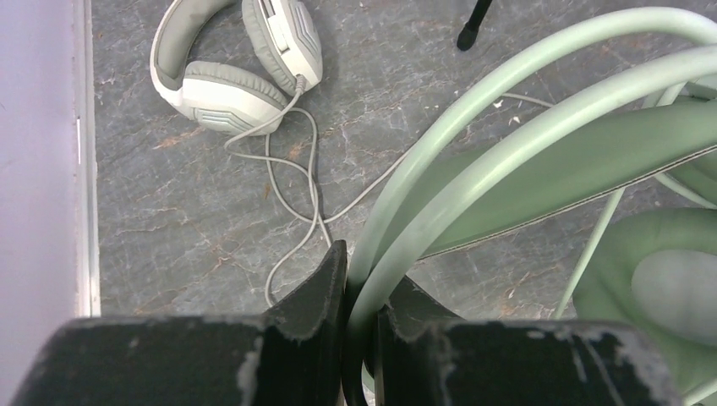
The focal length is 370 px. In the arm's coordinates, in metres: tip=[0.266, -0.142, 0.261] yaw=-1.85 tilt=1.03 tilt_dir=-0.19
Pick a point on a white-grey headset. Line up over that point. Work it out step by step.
White-grey headset: pixel (228, 85)
Going straight down, the gripper lands at: (397, 253)
Gap right in the image ≈ -0.147 m
Gap up in the image ≈ 0.156 m
Image right, in the arm's axes = (cos(yaw), sin(yaw)) = (cos(-1.85), sin(-1.85)) = (-0.276, -0.961)
Image up, in the arm's axes = (-sin(yaw), cos(yaw)) = (0.961, -0.276)
Move = gap right × image right + gap up × image up = -0.147 × (-0.276, -0.961) + 0.156 × (0.961, -0.276) = (0.190, 0.098) m
New position = tip + move = (0.266, -0.142) + (0.190, 0.098) = (0.456, -0.044) m
Distance to move = √(0.190² + 0.098²) = 0.214 m
Lined up before moving (within 0.02 m)? 0.214 ≥ 0.02, so no
